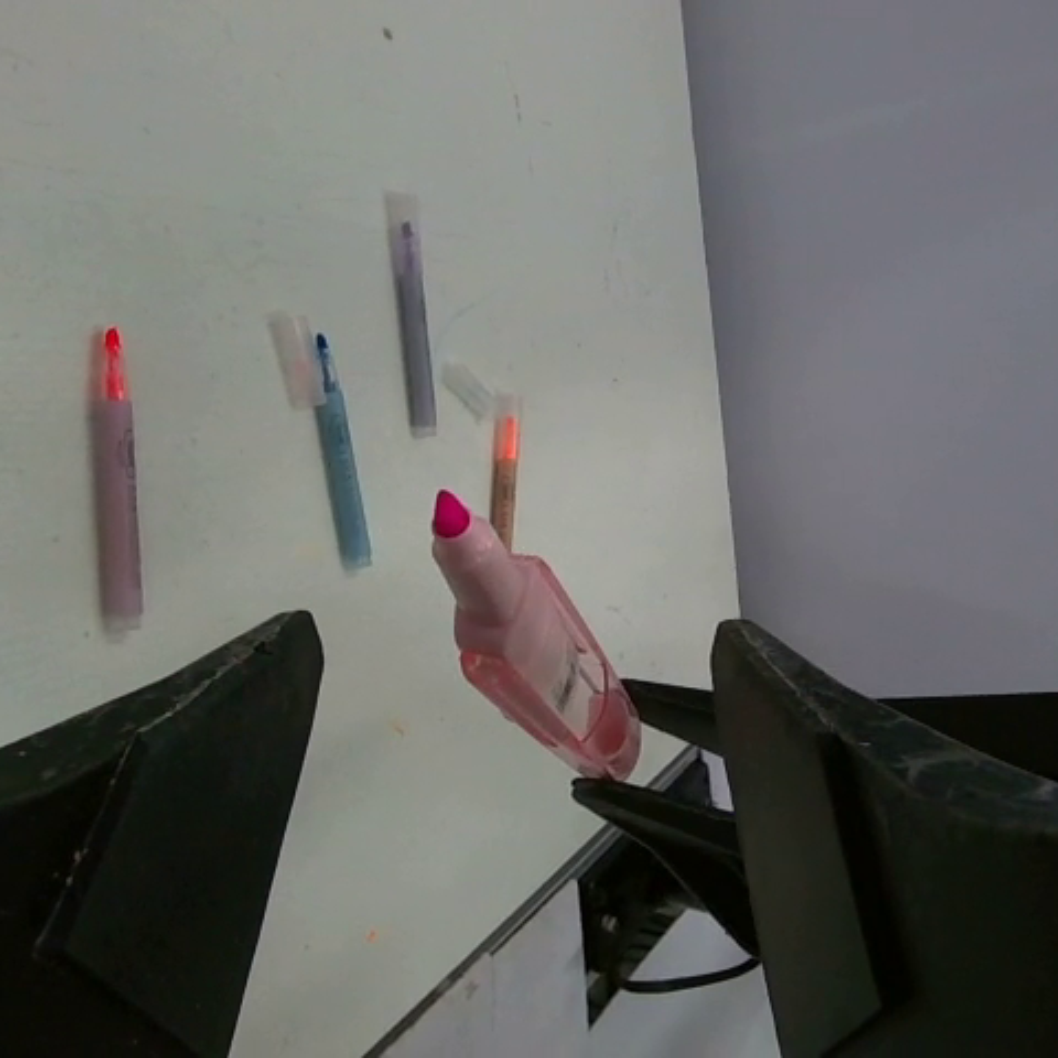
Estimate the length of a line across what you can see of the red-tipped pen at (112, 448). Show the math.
Actual span ~ 10.5 cm
Edge pixels: (106, 329), (123, 628)
Apparent span = sqrt((123 - 106)**2 + (628 - 329)**2) = 299 px
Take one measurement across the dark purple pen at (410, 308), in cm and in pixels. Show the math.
Actual span ~ 12.0 cm
Edge pixels: (400, 195), (423, 435)
Apparent span = sqrt((423 - 400)**2 + (435 - 195)**2) = 241 px
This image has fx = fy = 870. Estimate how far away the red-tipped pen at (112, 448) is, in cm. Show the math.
Depth = focal length * actual span / apparent span = 870 * 10.5 / 299 = 30.6 cm
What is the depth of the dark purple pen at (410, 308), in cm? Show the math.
Depth = focal length * actual span / apparent span = 870 * 12.0 / 241 = 43.3 cm
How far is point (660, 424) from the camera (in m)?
0.674
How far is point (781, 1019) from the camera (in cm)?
10.5
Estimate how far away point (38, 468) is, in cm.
28.5
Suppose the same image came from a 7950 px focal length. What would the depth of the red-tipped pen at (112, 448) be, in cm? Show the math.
Depth = focal length * actual span / apparent span = 7950 * 10.5 / 299 = 279.2 cm
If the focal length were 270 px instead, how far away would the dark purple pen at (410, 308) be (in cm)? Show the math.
Depth = focal length * actual span / apparent span = 270 * 12.0 / 241 = 13.4 cm
